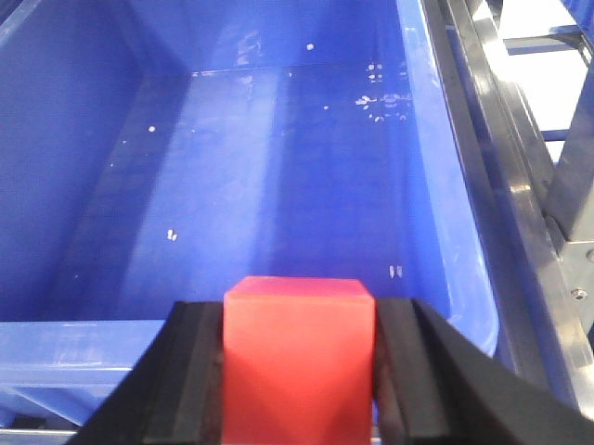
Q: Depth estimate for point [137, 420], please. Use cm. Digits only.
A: 7.1
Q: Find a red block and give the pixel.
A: [297, 356]
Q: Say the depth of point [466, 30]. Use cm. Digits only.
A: 58.6
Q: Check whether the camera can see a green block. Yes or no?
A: no
